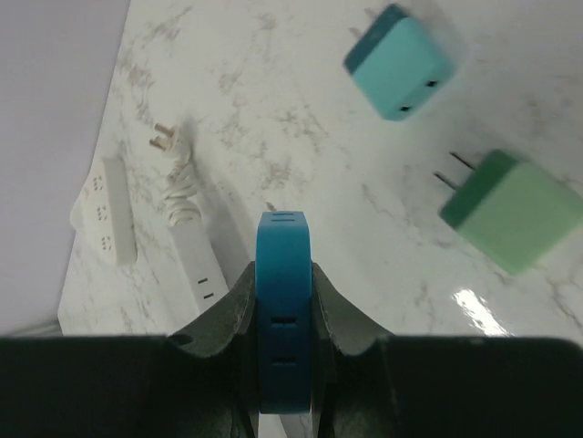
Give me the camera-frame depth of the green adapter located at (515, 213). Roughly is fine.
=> Measured from the camera, the green adapter located at (515, 213) is 15 centimetres away.
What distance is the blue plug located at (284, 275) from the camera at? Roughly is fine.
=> The blue plug located at (284, 275) sits 11 centimetres from the camera.
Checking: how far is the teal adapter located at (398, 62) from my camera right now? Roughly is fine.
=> Along the camera's viewing axis, the teal adapter located at (398, 62) is 18 centimetres out.
